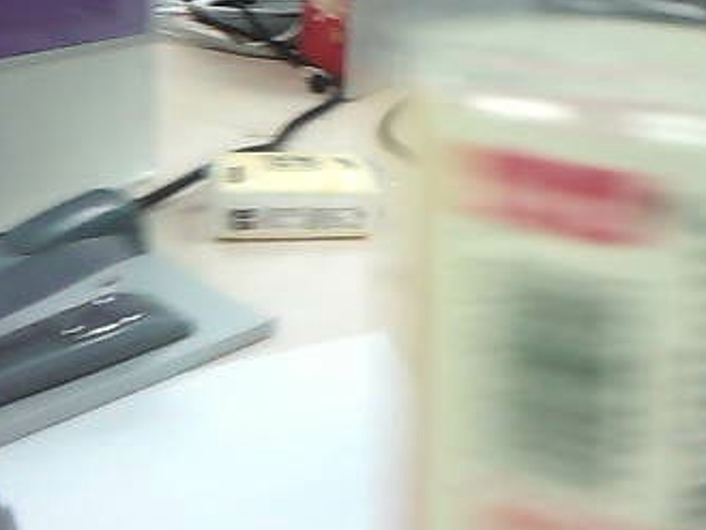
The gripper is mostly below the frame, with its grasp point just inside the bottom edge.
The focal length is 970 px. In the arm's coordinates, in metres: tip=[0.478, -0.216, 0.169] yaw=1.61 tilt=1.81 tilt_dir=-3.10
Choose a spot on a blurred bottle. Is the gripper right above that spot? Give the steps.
Blurred bottle: at (631, 252)
Going straight down, the gripper lands: below the picture
Gap right in the picture ~ 0.024 m
Gap up in the picture ~ 0.012 m
Picture right, in the arm's axes = (cos(yaw), sin(yaw)) = (cos(1.61), sin(1.61)) = (-0.039, 0.999)
Picture up, in the arm's axes = (-sin(yaw), cos(yaw)) = (-0.999, -0.039)
Move = gap right * picture right + gap up * picture up = 0.024 * (-0.039, 0.999) + 0.012 * (-0.999, -0.039) = (-0.013, 0.024) m
Target = tip + move = (0.478, -0.216) + (-0.013, 0.024) = (0.465, -0.192) m
Distance to move = sqrt((-0.013)**2 + 0.024**2) = 0.027 m
Lined up (within 0.02 m)? 0.027 >= 0.02, so no
